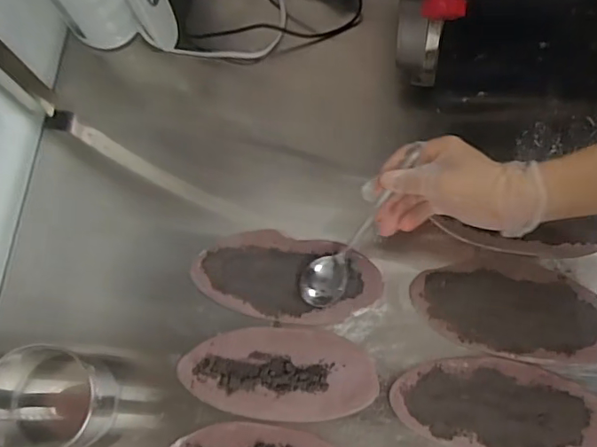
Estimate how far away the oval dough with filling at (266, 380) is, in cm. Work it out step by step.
Endpoints: (177, 373), (378, 375)
Actual size ≈ 19.1 cm
Apparent size = √((378 − 177)² + (375 − 373)²) = 201 px
Focal length ≈ 510 px
Distance = focal length × actual size / apparent size = 510 × 19.1 / 201 = 48.5 cm
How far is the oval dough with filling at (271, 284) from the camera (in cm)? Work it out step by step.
Endpoints: (194, 261), (381, 296)
Actual size ≈ 18.9 cm
Apparent size = √((381 − 194)² + (296 − 261)²) = 190 px
Distance = focal length × actual size / apparent size = 510 × 18.9 / 190 = 50.7 cm
